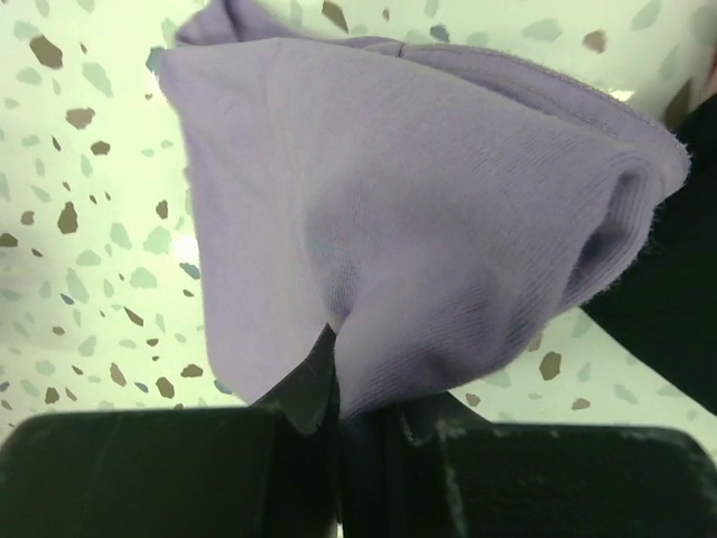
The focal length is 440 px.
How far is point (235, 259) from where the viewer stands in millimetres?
276

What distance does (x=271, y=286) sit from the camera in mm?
268

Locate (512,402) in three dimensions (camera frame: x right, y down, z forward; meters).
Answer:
(0.095, 0.083, 0.289)

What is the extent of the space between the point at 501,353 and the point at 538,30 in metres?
0.193

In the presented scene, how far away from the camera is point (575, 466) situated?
3.1 centimetres

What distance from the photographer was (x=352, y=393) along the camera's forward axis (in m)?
0.084

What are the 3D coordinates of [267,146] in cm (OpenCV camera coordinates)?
(-5.2, -6.8, 22.9)

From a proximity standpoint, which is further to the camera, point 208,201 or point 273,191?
point 208,201

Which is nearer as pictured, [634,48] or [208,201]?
[634,48]

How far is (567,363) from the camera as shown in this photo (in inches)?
10.72

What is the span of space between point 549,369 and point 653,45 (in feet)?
0.600

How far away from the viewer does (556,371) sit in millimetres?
276

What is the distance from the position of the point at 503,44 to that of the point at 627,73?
0.202 feet

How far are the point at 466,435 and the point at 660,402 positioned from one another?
0.994ft

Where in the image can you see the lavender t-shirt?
(403,213)

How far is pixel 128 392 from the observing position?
34.5 cm

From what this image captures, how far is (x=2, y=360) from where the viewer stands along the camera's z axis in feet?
1.169

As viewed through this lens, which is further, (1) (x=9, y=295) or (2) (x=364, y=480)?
(1) (x=9, y=295)
